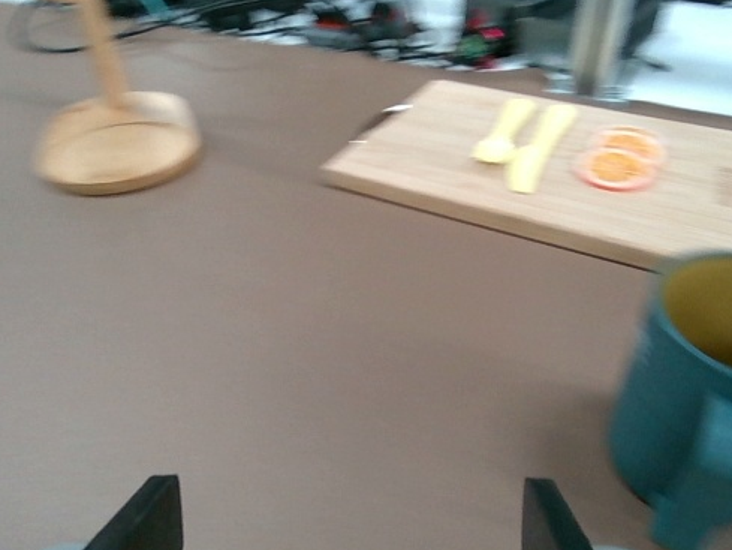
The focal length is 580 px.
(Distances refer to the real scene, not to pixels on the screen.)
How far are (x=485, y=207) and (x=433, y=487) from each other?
0.233m

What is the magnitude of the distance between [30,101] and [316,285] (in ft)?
1.625

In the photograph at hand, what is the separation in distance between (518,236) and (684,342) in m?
0.228

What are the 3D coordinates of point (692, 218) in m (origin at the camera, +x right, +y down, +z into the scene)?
(0.241, -0.042, 0.419)

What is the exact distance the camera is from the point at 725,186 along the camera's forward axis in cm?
45.2

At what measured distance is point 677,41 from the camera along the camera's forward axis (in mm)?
832

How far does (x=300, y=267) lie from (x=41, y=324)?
16.8 centimetres

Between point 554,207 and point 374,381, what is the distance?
8.13 inches

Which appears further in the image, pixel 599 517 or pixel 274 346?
pixel 274 346

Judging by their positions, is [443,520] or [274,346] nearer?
[443,520]

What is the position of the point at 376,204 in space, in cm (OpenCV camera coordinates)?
(0.9, -5.7, 47.5)

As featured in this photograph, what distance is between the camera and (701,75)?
717 millimetres

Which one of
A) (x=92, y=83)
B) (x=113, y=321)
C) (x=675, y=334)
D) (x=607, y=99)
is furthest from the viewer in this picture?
(x=92, y=83)

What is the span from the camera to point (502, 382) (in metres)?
0.320

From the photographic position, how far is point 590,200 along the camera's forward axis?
1.444 ft

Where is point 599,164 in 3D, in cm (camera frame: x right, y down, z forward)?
(19.3, -9.1, 47.3)

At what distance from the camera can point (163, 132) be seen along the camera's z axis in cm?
57.2

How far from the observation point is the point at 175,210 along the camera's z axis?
0.477 metres

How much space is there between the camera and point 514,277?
1.293ft

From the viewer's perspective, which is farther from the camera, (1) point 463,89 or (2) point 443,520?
(1) point 463,89

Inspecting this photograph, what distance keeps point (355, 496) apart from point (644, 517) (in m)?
0.132

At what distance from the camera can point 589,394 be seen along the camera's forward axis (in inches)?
12.26

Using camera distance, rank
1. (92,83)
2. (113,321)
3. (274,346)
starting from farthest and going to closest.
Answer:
(92,83)
(113,321)
(274,346)
